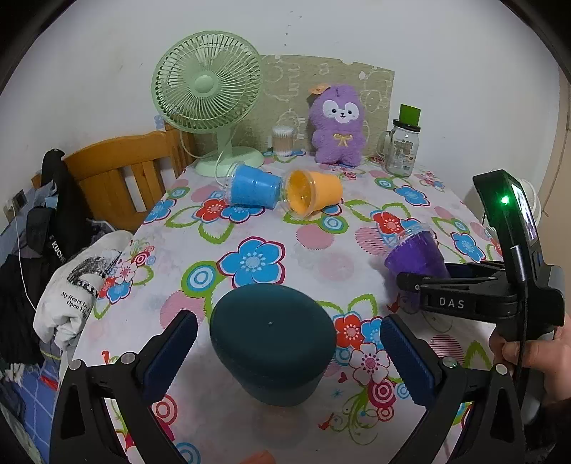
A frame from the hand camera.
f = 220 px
<question>Locate the purple plush and estimate the distance from the camera (cm).</question>
<answer><337, 125>, 45 cm</answer>
<question>How much farther from the camera is the green fan seen at <211, 96> than the spot at pixel <264, 317> (cm)? Answer in a sentence.</question>
<answer>The green fan seen at <211, 96> is 20 cm farther back.</answer>
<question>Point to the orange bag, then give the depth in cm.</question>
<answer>I don't see an orange bag.</answer>
<question>Could you check which is nearer to the camera, the blue cup seen at <253, 187> or the spot at pixel <181, 132>? Answer in a sentence.</question>
<answer>The closer one is the blue cup seen at <253, 187>.</answer>
<question>Less than 10 cm from the camera: is that where the spot at pixel <126, 289> is? (yes/no)</question>
<answer>No</answer>
